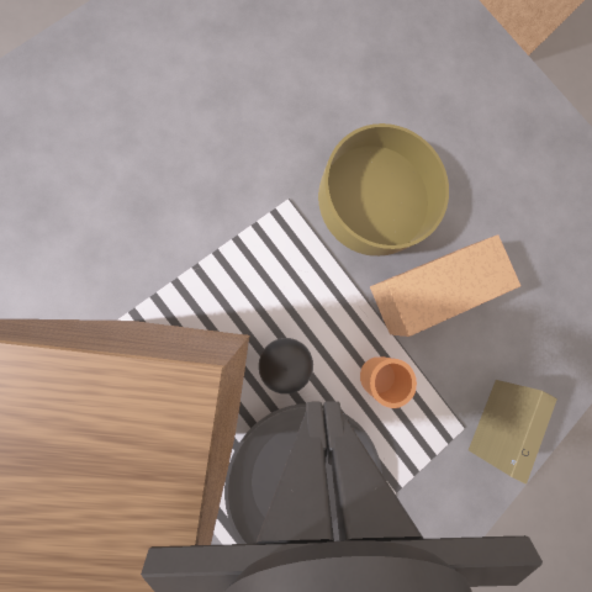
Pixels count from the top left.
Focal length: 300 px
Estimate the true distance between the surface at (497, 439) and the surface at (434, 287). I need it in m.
Approximately 0.18m
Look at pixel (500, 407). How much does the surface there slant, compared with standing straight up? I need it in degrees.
Approximately 0°
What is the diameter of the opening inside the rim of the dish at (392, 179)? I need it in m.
Approximately 0.13m
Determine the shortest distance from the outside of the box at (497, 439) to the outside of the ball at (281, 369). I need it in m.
Approximately 0.22m
